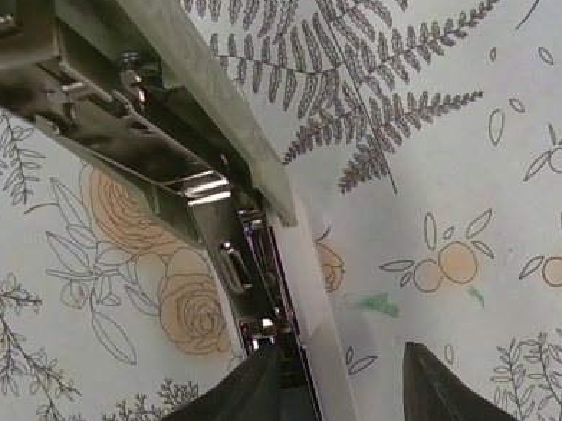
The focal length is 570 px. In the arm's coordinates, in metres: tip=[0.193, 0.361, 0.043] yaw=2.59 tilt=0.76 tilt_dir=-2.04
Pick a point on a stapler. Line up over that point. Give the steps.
Stapler: pixel (63, 26)
Spot straight below the gripper: (350, 335)
Error right in the image ≈ -0.026 m
Error up in the image ≈ 0.059 m
Image right, in the arm's axes = (cos(yaw), sin(yaw)) = (cos(2.59), sin(2.59)) = (-0.852, 0.524)
Image up, in the arm's axes = (-sin(yaw), cos(yaw)) = (-0.524, -0.852)
Move = error right * image right + error up * image up = -0.026 * (-0.852, 0.524) + 0.059 * (-0.524, -0.852) = (-0.009, -0.064) m
Target = tip + move = (0.193, 0.361) + (-0.009, -0.064) = (0.184, 0.297) m
Length of the move = sqrt((-0.009)^2 + (-0.064)^2) = 0.065 m
Lined up before the move (within 0.02 m)? 0.065 >= 0.02, so no
